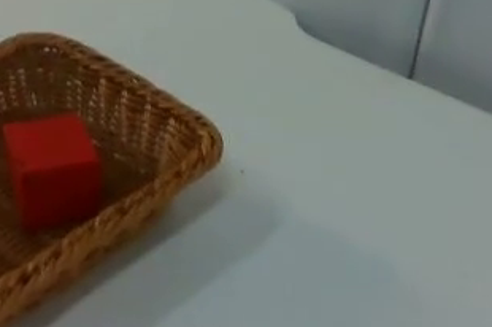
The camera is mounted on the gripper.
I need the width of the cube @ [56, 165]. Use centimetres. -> I'd say 5 centimetres.
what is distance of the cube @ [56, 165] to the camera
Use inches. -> About 23 inches from the camera.
